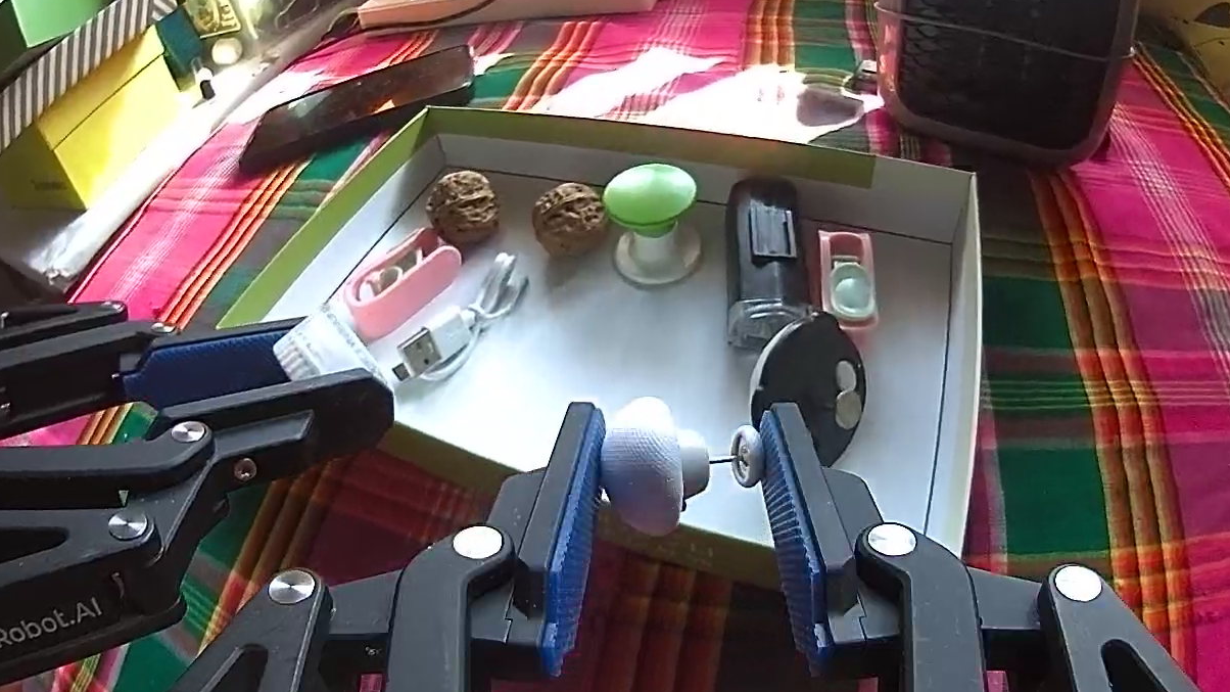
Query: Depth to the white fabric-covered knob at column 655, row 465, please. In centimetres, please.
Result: That's 10.3cm.
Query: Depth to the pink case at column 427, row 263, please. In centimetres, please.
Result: That's 22.3cm.
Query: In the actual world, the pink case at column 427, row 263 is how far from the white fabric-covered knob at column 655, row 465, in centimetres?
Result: The distance is about 15.3cm.
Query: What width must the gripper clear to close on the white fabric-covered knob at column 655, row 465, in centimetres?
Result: Around 1.9cm across.
